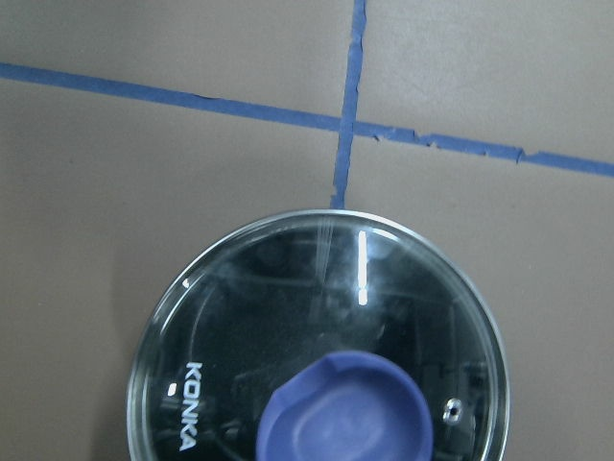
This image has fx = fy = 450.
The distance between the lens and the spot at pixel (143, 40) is 291 millimeters.
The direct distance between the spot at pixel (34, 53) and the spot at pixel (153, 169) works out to 110 millimeters.
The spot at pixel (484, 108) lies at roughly 298 millimeters from the camera.
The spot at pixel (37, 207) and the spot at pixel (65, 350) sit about 90 millimeters from each other.
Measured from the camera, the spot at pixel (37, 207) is 278 millimeters away.
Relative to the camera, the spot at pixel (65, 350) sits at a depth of 270 millimeters.
